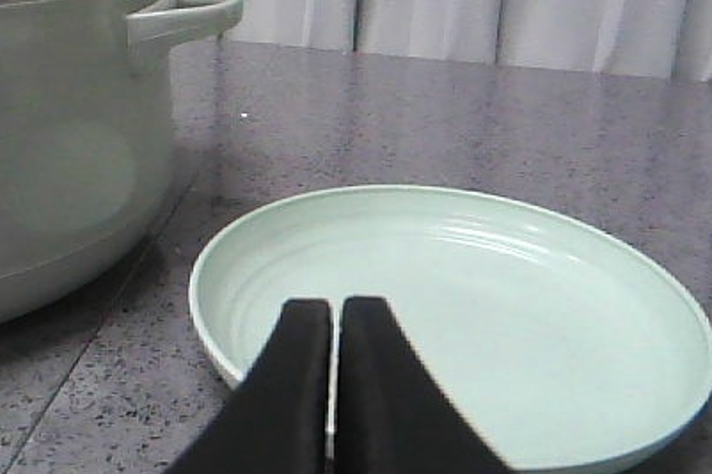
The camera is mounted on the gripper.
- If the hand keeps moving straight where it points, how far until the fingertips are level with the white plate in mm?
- 189 millimetres
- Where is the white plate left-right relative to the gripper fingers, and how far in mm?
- 93 millimetres to the right
